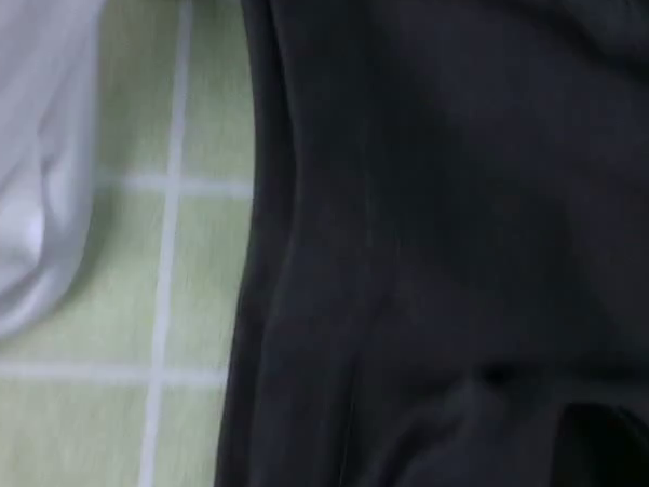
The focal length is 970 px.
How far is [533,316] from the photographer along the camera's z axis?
20.9 cm

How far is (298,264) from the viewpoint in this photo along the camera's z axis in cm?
20.2

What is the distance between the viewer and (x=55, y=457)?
0.200 metres

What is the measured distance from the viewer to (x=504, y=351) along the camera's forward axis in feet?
0.687

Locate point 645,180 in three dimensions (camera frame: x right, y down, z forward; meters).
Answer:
(0.068, -0.013, 0.209)

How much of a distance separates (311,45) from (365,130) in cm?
2.0

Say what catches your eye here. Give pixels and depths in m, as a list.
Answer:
- shirt (613,157): 0.207 m

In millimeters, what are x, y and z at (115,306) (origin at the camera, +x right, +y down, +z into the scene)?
(-43, 13, 198)

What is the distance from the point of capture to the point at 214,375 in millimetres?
203

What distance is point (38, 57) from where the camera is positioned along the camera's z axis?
175 mm

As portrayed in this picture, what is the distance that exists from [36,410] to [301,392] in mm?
55

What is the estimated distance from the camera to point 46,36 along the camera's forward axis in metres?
0.175

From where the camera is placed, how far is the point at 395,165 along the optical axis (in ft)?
0.662

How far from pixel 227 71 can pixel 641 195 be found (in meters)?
0.091

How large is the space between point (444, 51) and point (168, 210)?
6.5 centimetres
